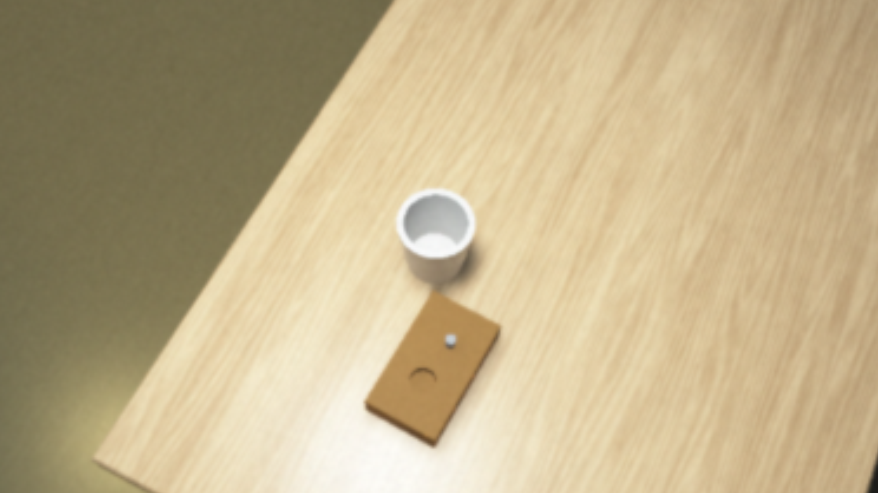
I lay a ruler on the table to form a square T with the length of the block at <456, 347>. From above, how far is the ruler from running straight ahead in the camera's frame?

around 61 deg

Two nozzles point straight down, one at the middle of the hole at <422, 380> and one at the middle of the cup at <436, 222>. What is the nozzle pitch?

around 11.2 centimeters

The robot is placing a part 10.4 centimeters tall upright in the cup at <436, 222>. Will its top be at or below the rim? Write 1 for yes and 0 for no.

0

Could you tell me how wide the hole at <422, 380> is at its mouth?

around 2.0 centimeters

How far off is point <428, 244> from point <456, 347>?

around 10.0 centimeters

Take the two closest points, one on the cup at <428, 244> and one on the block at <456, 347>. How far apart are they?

around 1.2 centimeters

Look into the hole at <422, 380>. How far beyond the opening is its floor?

around 0.7 centimeters

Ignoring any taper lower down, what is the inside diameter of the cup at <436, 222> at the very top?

around 5.1 centimeters

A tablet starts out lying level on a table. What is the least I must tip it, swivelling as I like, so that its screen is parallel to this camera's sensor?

around 27 deg

